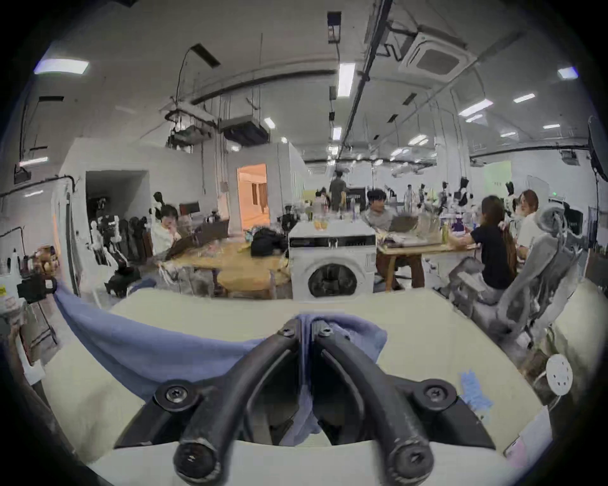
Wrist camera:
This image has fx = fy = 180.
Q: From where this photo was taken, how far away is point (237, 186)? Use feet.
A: ~19.4 ft.
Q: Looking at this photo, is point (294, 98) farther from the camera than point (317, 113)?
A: No.
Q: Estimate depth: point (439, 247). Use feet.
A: ~3.5 ft.
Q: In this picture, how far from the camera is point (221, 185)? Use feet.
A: ~18.4 ft.
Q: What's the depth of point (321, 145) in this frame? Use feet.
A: ~24.3 ft.
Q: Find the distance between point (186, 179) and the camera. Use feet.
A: ~15.6 ft.
